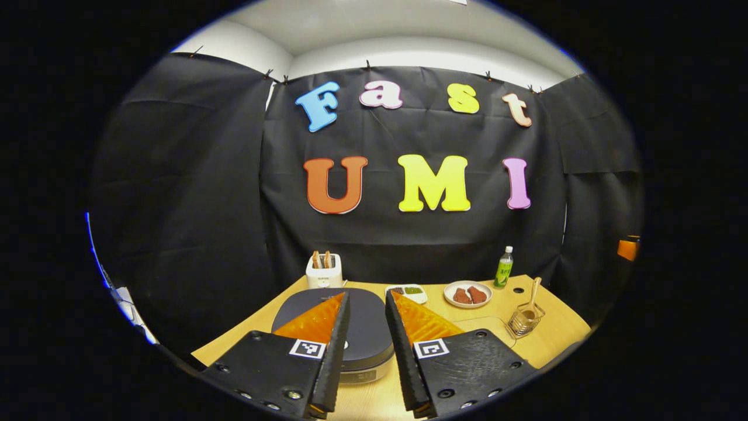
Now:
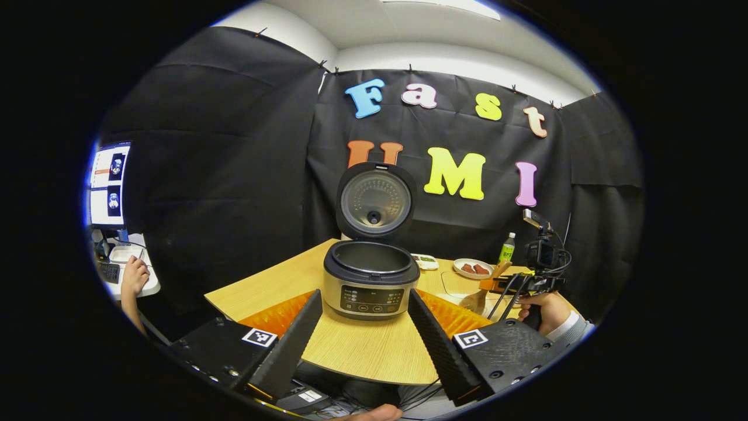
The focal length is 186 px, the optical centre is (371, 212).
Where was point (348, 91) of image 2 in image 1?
[299, 101]
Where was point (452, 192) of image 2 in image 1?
[433, 206]
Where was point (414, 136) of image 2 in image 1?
[379, 145]
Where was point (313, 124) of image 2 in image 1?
[264, 146]
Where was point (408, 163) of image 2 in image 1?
[377, 179]
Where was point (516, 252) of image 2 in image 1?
[514, 266]
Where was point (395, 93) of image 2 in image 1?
[353, 95]
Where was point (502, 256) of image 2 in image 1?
[500, 274]
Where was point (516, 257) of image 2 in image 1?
[515, 270]
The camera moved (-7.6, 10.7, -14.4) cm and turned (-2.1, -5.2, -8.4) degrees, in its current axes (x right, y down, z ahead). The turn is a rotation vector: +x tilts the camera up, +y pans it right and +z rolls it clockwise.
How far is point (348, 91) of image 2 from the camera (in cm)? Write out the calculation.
In image 1: (299, 101)
Lens distortion: too large to triangulate
Estimated depth ≈ 97.9 cm
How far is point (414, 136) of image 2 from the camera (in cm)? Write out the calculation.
In image 1: (379, 145)
Lens distortion: too large to triangulate
Estimated depth ≈ 92.8 cm
